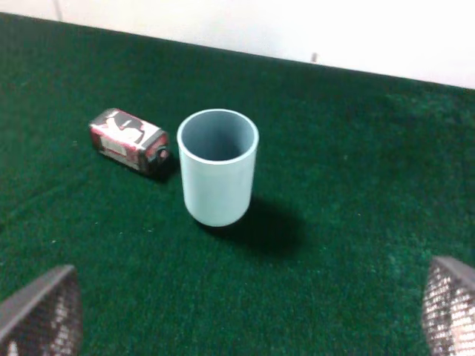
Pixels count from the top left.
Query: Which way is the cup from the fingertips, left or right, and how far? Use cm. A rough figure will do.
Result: 2 centimeters left
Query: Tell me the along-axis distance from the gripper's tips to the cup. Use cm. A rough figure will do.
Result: 32 centimeters
